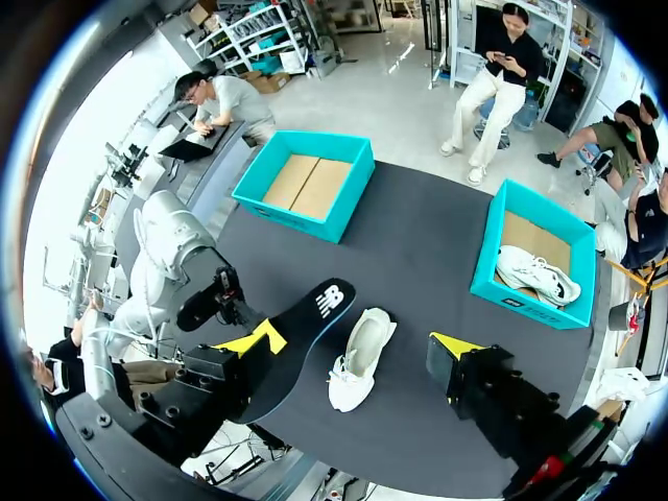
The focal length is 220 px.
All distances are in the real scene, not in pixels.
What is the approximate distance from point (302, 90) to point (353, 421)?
3363 millimetres

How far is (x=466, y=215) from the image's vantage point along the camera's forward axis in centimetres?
58.5

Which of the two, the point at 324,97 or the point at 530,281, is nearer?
the point at 530,281

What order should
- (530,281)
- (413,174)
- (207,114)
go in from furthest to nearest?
(207,114), (413,174), (530,281)

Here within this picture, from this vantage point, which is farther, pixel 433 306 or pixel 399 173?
pixel 399 173

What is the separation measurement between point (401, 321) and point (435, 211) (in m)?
0.335

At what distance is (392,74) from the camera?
2.079 meters

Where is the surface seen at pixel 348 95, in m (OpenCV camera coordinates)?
(-0.028, -1.887, 2.060)

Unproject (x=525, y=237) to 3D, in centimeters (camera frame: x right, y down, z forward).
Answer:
(54.1, -6.0, 51.8)

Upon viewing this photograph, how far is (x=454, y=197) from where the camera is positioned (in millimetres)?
608

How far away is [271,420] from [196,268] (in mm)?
571

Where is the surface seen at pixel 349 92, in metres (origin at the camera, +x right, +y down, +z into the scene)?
(-0.016, -1.960, 2.077)

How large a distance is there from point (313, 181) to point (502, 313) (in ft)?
2.410

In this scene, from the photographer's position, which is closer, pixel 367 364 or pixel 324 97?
pixel 367 364

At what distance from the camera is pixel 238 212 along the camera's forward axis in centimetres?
78.0

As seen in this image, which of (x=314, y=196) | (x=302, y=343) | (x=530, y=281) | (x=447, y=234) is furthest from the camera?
(x=314, y=196)

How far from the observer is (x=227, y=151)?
3.402ft

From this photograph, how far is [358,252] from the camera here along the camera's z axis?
62.4cm

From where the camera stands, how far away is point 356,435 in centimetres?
46.4

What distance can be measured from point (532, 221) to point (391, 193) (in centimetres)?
48.3

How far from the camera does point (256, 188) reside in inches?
28.00

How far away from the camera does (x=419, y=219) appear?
613 millimetres

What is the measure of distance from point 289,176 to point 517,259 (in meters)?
0.795
